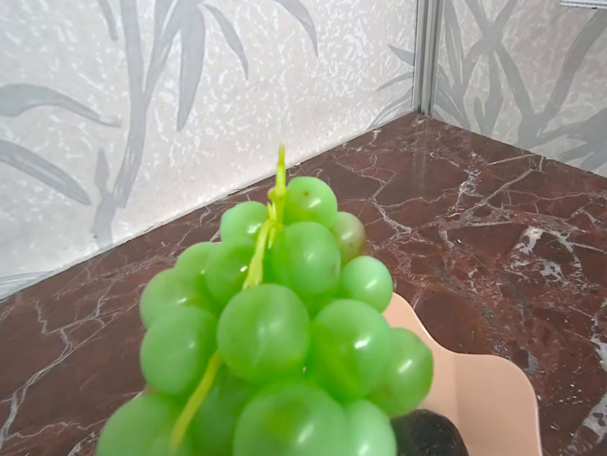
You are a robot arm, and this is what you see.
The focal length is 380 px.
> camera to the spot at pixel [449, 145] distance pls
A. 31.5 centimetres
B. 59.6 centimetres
B.
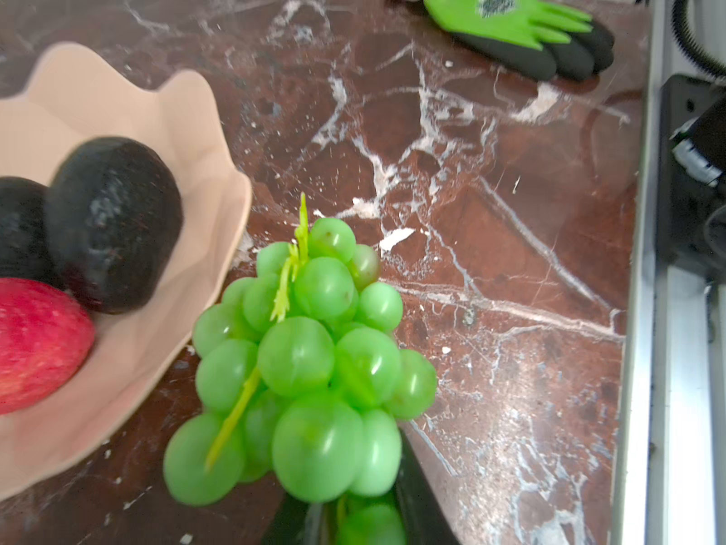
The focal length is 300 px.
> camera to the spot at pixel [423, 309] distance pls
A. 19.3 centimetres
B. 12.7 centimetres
A.
